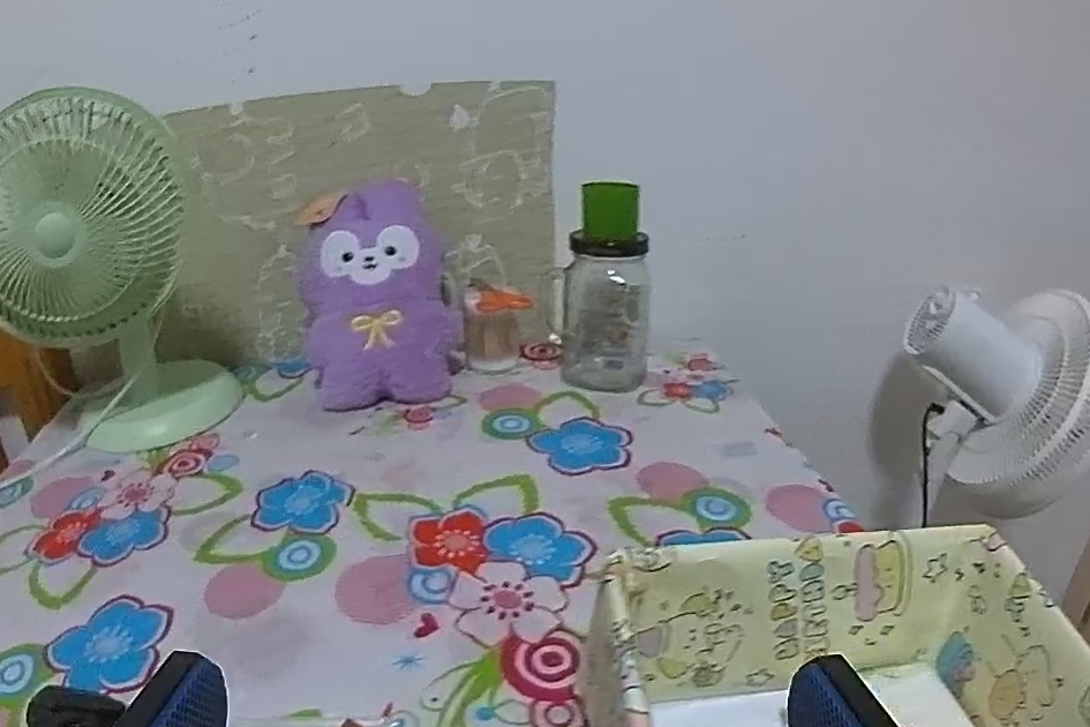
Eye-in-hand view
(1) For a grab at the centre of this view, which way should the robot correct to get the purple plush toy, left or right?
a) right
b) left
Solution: b
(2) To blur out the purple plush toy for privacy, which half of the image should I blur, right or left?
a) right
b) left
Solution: b
